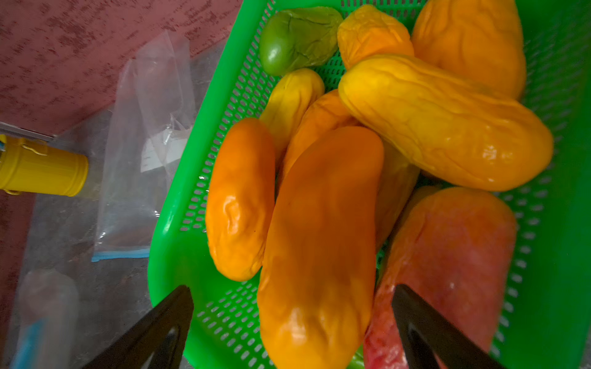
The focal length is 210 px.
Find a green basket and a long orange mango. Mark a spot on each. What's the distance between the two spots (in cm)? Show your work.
Green basket: pixel (166, 240), depth ≈ 19.2 cm
Long orange mango: pixel (320, 223), depth ≈ 12.4 cm
Difference in the image plane ≈ 13.6 cm
Depth difference = 19.2 - 12.4 = 6.8 cm
Straight-line distance = √(difference in the image plane² + depth difference²) = √(13.6² + 6.8²) = 15.2 cm
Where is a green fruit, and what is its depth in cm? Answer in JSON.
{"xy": [297, 38], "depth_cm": 19.6}
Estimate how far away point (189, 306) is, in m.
0.093
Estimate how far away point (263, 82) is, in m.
0.234
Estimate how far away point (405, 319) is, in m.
0.083
